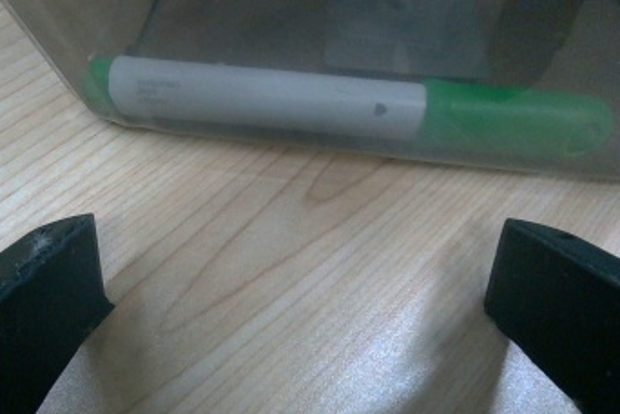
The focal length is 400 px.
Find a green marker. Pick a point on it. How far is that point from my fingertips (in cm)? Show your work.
Where the fingertips would meet: at (291, 244), depth ≈ 11.4 cm
Green marker: at (437, 113), depth ≈ 9.7 cm
Forward = object depth - fingertip depth = 9.7 - 11.4 = -1.7 cm
Right of the fingertips ≈ 3.5 cm
Down from the fingertips ≈ -3.3 cm
Straight-line distance = √(forward² + right² + down²) = √((-1.7)² + 3.5² + (-3.3)²) = 5.1 cm
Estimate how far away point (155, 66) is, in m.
0.100
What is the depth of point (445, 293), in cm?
10.0
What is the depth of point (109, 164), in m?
0.114
